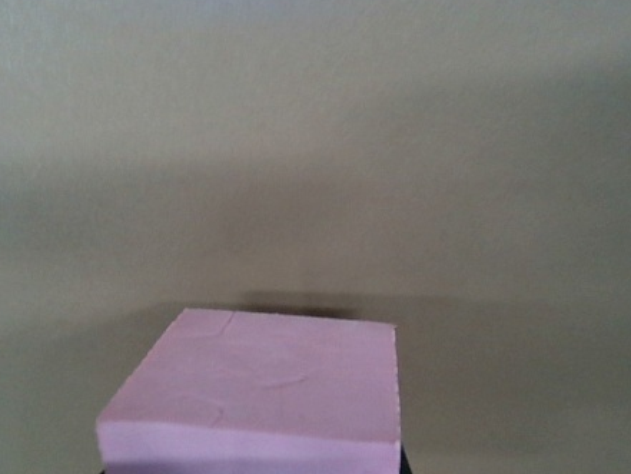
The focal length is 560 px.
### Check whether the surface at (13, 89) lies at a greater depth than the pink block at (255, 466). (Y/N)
Y

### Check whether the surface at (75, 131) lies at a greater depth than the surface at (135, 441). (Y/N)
Y

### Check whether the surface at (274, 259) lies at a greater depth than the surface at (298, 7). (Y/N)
Y

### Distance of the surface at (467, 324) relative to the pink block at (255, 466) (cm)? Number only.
10.3

